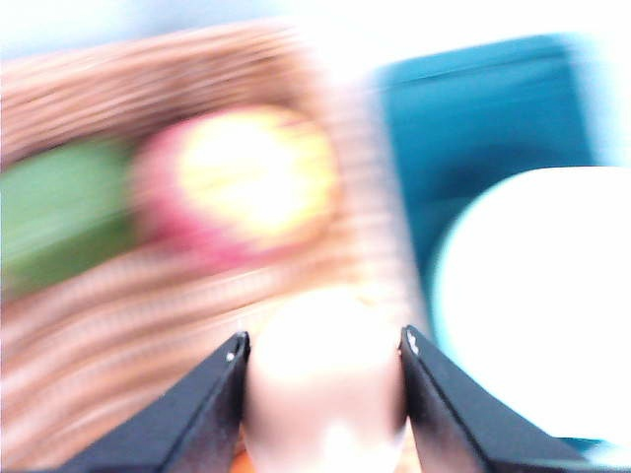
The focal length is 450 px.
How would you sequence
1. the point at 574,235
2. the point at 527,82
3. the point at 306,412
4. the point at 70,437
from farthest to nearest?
1. the point at 527,82
2. the point at 574,235
3. the point at 70,437
4. the point at 306,412

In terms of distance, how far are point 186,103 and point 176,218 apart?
77mm

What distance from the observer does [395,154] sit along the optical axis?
276 millimetres

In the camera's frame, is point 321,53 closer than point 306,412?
No

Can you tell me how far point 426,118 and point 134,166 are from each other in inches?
6.79

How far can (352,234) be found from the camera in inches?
8.08

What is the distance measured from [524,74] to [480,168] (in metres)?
0.071

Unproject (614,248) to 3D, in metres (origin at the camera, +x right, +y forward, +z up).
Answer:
(0.165, 0.259, -0.007)

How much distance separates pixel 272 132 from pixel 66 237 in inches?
3.82

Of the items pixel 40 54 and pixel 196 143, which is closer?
pixel 196 143

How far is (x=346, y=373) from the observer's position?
0.101 meters

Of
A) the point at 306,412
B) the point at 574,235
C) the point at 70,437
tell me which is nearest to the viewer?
the point at 306,412

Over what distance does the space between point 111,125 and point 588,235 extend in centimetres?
26.5

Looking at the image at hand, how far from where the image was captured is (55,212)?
0.183 m

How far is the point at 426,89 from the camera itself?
283 millimetres

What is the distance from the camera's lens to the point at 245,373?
10.9 centimetres

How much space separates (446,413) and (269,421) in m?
0.041

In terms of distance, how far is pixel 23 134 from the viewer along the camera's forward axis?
0.670 ft

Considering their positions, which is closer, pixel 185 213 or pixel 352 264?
pixel 185 213

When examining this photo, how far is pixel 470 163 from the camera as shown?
285 mm

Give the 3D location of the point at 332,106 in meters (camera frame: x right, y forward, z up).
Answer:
(0.002, 0.209, 0.060)

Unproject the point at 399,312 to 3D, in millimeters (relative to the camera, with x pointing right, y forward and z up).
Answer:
(43, 269, -46)

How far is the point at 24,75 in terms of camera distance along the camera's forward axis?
0.600ft
